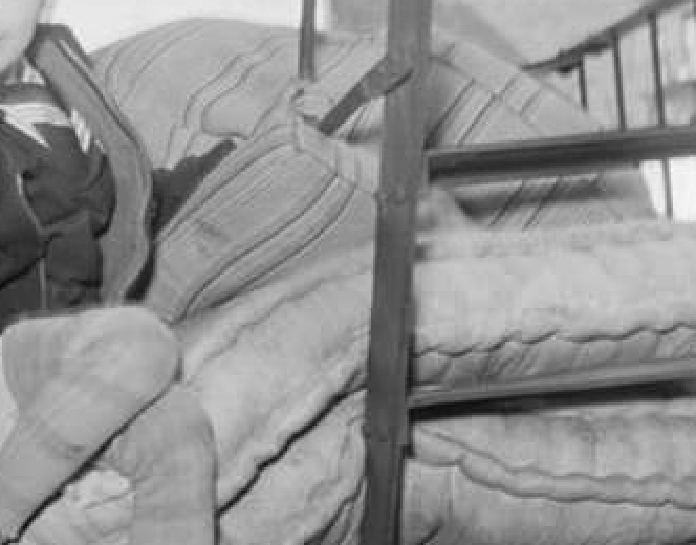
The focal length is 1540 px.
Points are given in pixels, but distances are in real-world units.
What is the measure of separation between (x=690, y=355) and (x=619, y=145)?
378 mm

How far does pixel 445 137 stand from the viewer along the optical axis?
6.42ft

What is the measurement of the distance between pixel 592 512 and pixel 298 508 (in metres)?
0.35

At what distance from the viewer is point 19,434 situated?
1.37m

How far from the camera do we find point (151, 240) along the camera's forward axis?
175cm

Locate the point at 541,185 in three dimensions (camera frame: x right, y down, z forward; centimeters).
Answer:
(24, -11, 194)

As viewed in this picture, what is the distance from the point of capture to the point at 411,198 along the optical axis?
1.34 meters

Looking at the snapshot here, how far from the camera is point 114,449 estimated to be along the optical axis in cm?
140

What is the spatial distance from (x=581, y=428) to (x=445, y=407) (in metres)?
0.22

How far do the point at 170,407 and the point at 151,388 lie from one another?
1.2 inches

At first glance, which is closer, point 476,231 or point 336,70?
point 476,231

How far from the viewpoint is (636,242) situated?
1.63 metres

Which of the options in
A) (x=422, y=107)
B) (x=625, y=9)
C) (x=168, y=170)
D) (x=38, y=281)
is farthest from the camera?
(x=625, y=9)

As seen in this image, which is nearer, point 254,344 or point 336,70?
point 254,344

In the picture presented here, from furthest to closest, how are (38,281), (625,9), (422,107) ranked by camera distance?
(625,9)
(38,281)
(422,107)

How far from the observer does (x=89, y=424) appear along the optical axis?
1350 millimetres

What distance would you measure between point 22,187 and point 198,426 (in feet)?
1.10

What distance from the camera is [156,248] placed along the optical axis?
1.78 metres

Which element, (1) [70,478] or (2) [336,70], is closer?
(1) [70,478]

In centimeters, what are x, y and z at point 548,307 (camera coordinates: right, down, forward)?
(19, 3, 152)

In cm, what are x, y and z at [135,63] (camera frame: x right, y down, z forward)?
(-31, -30, 221)

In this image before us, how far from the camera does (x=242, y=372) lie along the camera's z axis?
1.43 metres

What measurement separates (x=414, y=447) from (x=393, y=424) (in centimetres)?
14
